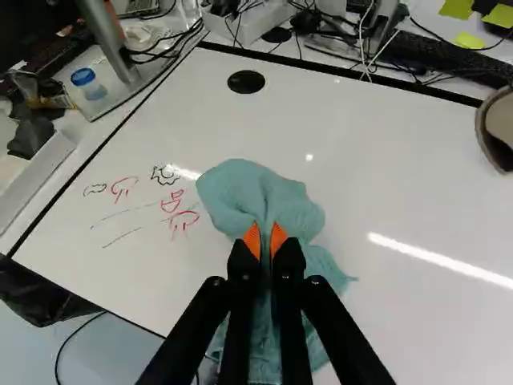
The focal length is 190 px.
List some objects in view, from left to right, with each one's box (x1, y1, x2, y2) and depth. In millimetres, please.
1. black keyboard: [0, 27, 95, 95], 602 mm
2. clear plastic bottle: [71, 68, 107, 100], 472 mm
3. black keyboard: [380, 31, 513, 89], 452 mm
4. yellow sticky note: [453, 31, 485, 49], 536 mm

